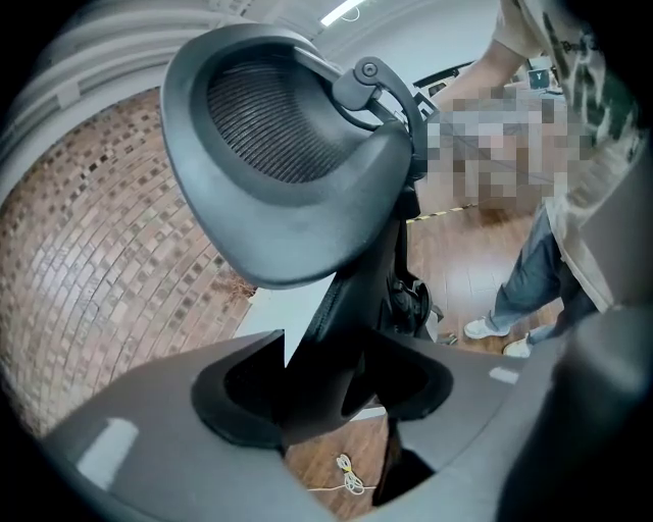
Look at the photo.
Operator: Camera-to-pixel (467, 270) range (inches)? Roughly is fine. Write numbers in words.
Robot: thirty-four inches
Operator: Please compute the straight-line distance between pixel (410, 252) and pixel (430, 245). Answer in inches. Roughly is fine. Write numbers in words.
Robot: seven inches
Operator: Please report how much more distance separates the camera from pixel (430, 245) than from pixel (185, 277). Answer in inches. Roughly is fine. Write numbers in words.
Robot: twenty-five inches
Operator: the depth at pixel (418, 239) (inches)? Roughly is fine. Write numbers in words.
Robot: fifty-three inches
Operator: Need the farther of pixel (187, 313) and pixel (431, 282) from the camera.
Robot: pixel (431, 282)
